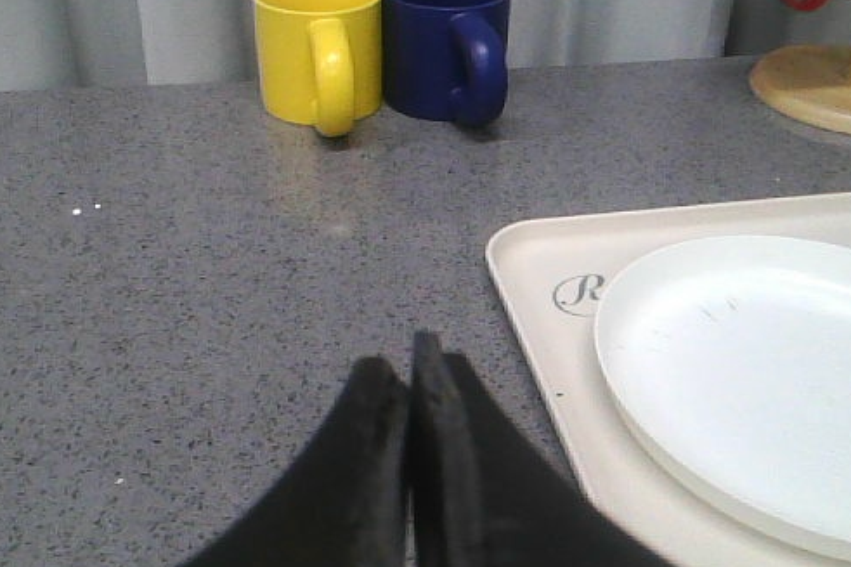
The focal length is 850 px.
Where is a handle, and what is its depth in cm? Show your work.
Position in the image: (333, 73)
Edge pixels: (329, 19), (336, 135)
Size in pixels = sqrt((336 - 329)^2 + (135 - 19)^2) = 116 px
Physical size: about 7.3 cm
Distance from the camera = focal length * physical size / size in pixels = 850 * 7.3 / 116 = 53.5 cm
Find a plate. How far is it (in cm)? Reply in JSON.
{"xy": [780, 368], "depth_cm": 37.2}
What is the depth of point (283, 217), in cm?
48.3
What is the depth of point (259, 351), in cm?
38.4
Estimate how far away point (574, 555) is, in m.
0.070
